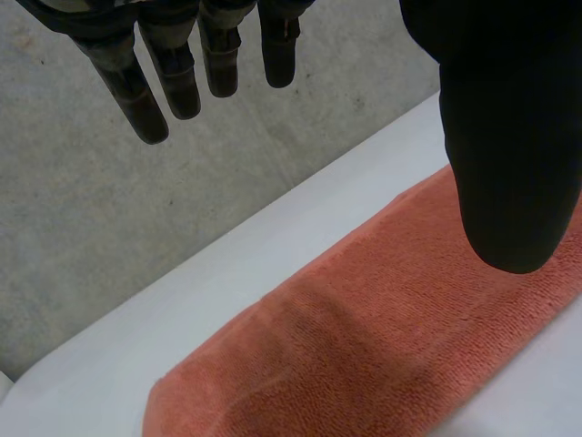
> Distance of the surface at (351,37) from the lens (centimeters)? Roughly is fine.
70 cm.
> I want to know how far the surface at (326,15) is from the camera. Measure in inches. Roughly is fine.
27 in.
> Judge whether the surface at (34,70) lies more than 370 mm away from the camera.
Yes.
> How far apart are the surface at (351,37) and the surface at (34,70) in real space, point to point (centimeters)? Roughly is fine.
55 cm.
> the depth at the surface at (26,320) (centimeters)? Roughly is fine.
57 cm.
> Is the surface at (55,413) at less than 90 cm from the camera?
Yes.
